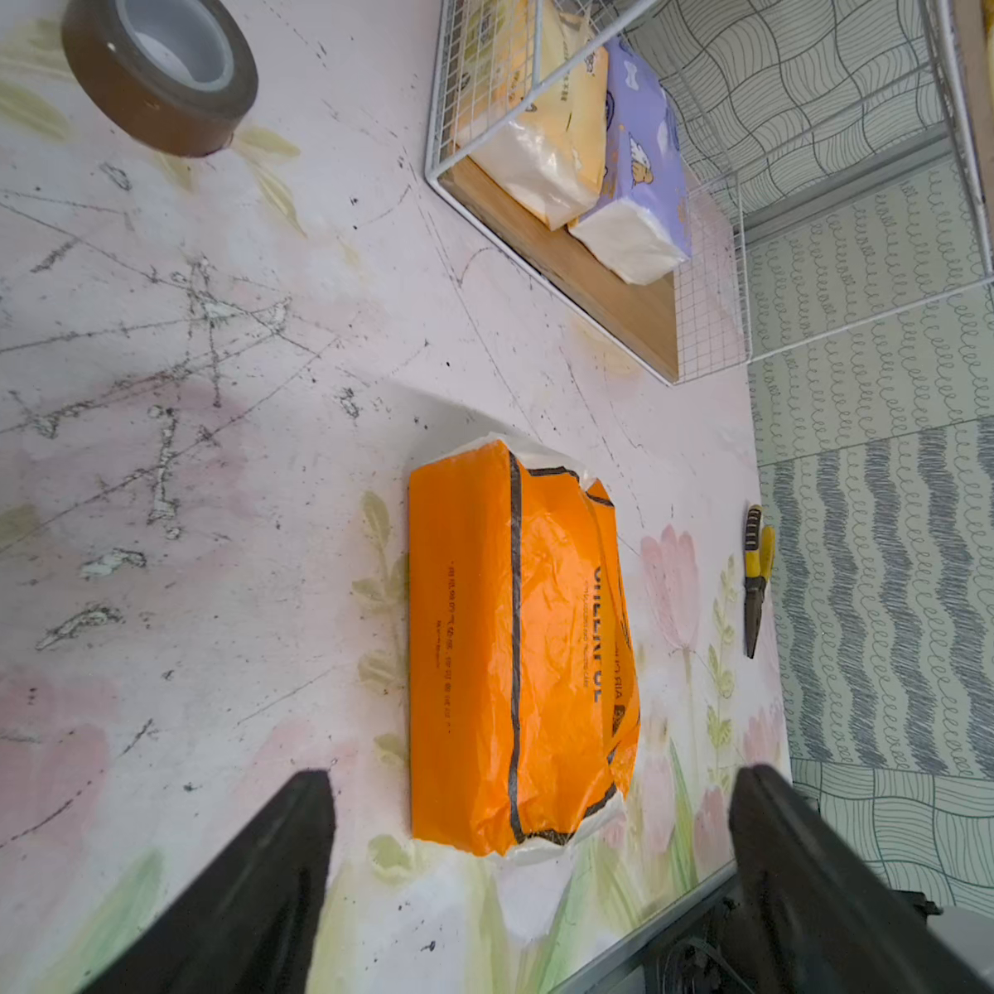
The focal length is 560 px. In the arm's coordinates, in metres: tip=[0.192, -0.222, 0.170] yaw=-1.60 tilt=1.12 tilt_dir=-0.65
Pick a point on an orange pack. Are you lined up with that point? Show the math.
Orange pack: pixel (523, 668)
Spot straight below the gripper: (184, 753)
Gap right in the image ~ 0.096 m
Gap up in the image ~ 0.027 m
Image right, in the arm's axes = (cos(yaw), sin(yaw)) = (cos(-1.60), sin(-1.60)) = (-0.029, -1.000)
Image up, in the arm's axes = (-sin(yaw), cos(yaw)) = (1.000, -0.029)
Move = gap right * image right + gap up * image up = 0.096 * (-0.029, -1.000) + 0.027 * (1.000, -0.029) = (0.024, -0.097) m
Target = tip + move = (0.192, -0.222) + (0.024, -0.097) = (0.216, -0.319) m
Length of the move = sqrt(0.024**2 + (-0.097)**2) = 0.100 m
Lined up (within 0.02 m)? 0.100 >= 0.02, so no
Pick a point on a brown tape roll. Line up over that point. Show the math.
Brown tape roll: pixel (159, 56)
Spot straight below the gripper: (184, 753)
Gap right in the image ~ -0.061 m
Gap up in the image ~ 0.226 m
Image right, in the arm's axes = (cos(yaw), sin(yaw)) = (cos(-1.60), sin(-1.60)) = (-0.029, -1.000)
Image up, in the arm's axes = (-sin(yaw), cos(yaw)) = (1.000, -0.029)
Move = gap right * image right + gap up * image up = -0.061 * (-0.029, -1.000) + 0.226 * (1.000, -0.029) = (0.228, 0.054) m
Target = tip + move = (0.192, -0.222) + (0.228, 0.054) = (0.420, -0.168) m
Length of the move = sqrt(0.228**2 + 0.054**2) = 0.234 m
Lined up before moving (within 0.02 m)? 0.234 >= 0.02, so no
